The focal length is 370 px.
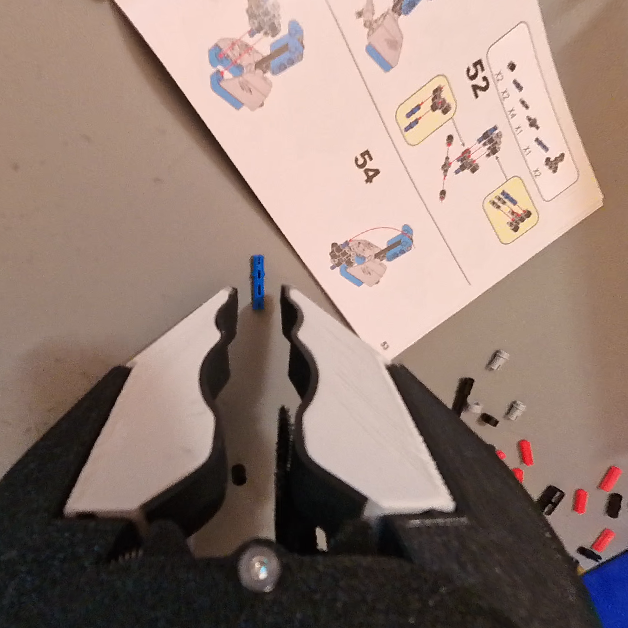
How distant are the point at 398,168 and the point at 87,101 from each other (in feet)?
0.409

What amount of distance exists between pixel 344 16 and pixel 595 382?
8.69 inches

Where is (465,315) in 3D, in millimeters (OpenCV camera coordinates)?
(71, 2, 197)

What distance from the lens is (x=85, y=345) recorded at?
153 millimetres

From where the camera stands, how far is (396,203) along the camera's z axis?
0.559ft

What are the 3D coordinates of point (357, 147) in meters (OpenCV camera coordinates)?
(0.015, -0.066, 0.157)

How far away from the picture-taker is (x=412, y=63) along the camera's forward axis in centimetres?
15.2

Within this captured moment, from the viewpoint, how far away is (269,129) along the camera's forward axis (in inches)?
5.66

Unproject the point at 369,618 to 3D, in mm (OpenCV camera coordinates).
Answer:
(6, 38, 46)

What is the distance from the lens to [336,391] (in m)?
0.088

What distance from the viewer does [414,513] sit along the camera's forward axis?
6.4 cm

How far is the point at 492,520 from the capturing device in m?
0.064

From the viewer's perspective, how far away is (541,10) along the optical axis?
0.167 meters

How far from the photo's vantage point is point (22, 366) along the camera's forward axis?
0.148 metres

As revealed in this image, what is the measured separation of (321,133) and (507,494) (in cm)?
13.4
